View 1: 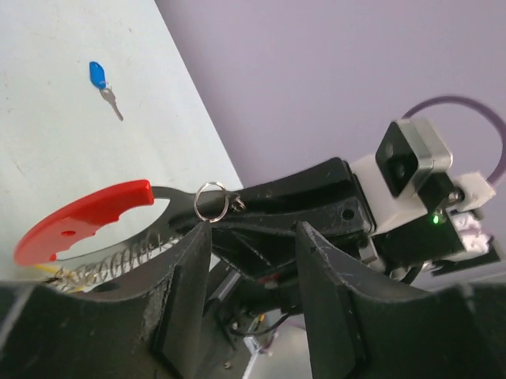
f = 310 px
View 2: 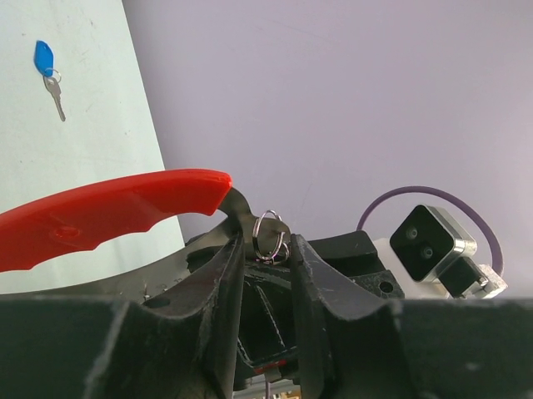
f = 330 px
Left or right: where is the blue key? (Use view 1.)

left

